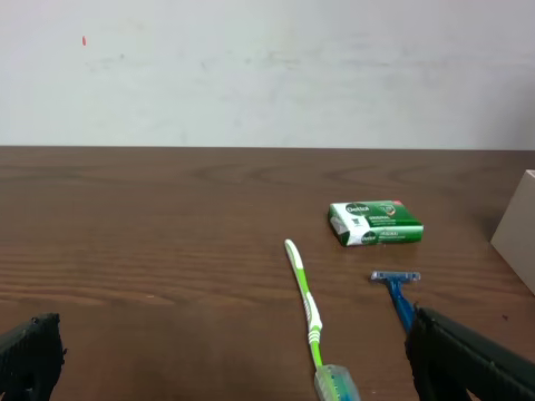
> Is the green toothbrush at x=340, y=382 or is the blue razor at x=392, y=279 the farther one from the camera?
The blue razor.
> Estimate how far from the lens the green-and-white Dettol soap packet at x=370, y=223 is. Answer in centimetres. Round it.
Around 38 cm.
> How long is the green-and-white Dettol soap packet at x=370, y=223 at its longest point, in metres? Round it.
Around 0.09 m.
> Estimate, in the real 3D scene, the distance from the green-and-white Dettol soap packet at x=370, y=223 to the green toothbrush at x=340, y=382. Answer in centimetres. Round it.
Around 19 cm.
